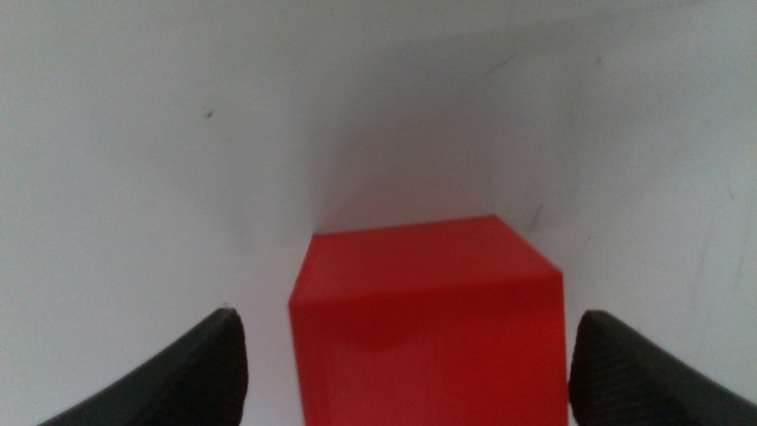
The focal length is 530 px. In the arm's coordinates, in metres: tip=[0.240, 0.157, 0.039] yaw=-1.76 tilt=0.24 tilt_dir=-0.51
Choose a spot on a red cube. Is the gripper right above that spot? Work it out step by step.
Red cube: pixel (428, 320)
Going straight down, the gripper lands at: (403, 360)
Error right in the image ≈ 0.002 m
Error up in the image ≈ 0.014 m
Image right, in the arm's axes = (cos(yaw), sin(yaw)) = (cos(-1.76), sin(-1.76)) = (-0.188, -0.982)
Image up, in the arm's axes = (-sin(yaw), cos(yaw)) = (0.982, -0.188)
Move = error right × image right + error up × image up = 0.002 × (-0.188, -0.982) + 0.014 × (0.982, -0.188) = (0.013, -0.005) m
New position = tip + move = (0.240, 0.157) + (0.013, -0.005) = (0.253, 0.152) m
Distance to move = √(0.013² + (-0.005)²) = 0.014 m
Lined up (within 0.02 m)? 0.014 < 0.02, so yes
